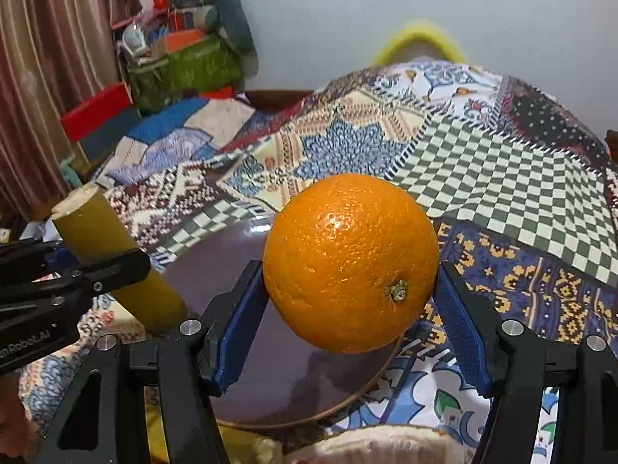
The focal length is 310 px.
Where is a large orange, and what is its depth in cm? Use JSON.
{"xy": [350, 253], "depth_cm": 9.1}
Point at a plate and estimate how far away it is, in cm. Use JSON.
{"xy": [289, 383], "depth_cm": 15.0}
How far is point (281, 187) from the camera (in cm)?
34.0
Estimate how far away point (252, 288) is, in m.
0.10
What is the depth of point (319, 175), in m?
0.35
